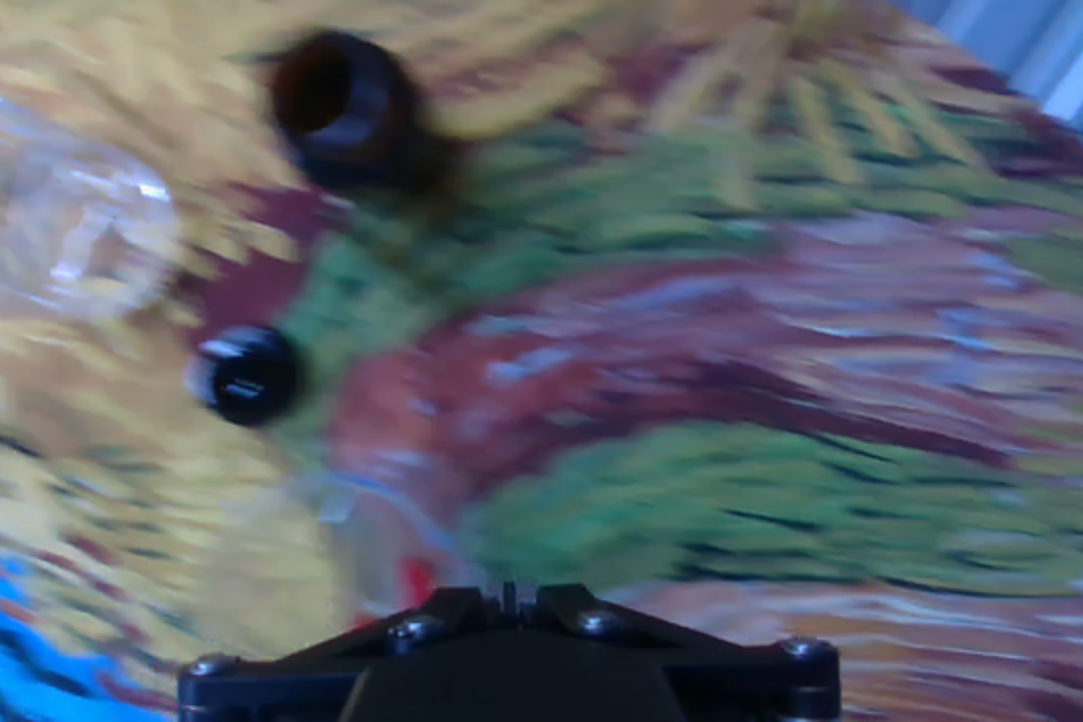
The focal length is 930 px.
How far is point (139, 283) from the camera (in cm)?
42.2
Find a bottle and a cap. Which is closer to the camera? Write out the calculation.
Bottle: pixel (345, 106), depth ≈ 31.9 cm
Cap: pixel (246, 372), depth ≈ 40.8 cm
Depths: 31.9 < 40.8
Closer to the camera: bottle
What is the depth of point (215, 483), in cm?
41.7
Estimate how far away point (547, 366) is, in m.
0.402
